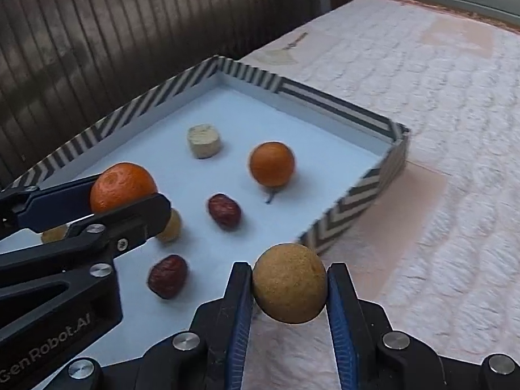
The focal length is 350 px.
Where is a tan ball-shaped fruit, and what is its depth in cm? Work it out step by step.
Position in the image: (289, 282)
Edge pixels: (288, 242), (291, 324)
Span in the image = sqrt((291 - 288)^2 + (324 - 242)^2) = 82 px
Real span: about 2.8 cm
Depth = focal length * real span / span in the image = 350 * 2.8 / 82 = 12.0 cm
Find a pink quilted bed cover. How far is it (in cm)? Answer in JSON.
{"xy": [507, 180], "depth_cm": 23.4}
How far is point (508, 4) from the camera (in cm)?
53.8
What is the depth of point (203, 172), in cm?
27.1
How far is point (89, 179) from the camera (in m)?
0.156
